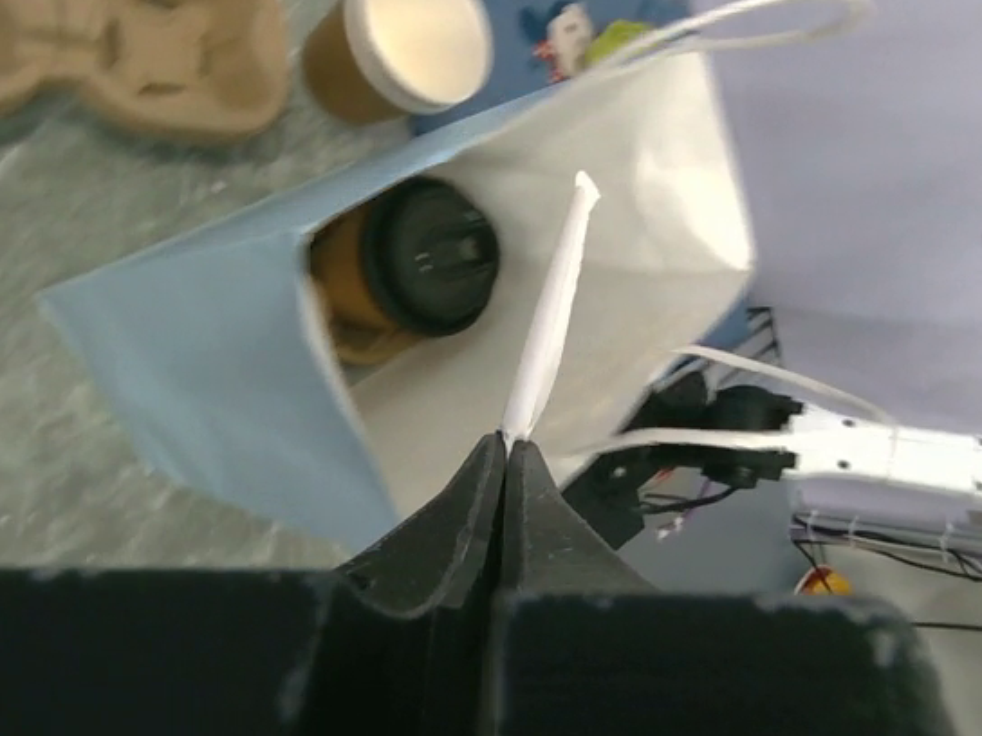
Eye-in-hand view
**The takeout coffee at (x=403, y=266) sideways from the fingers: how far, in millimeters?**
left: 67 millimeters

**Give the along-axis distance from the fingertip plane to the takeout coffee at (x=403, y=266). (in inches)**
7.5 inches

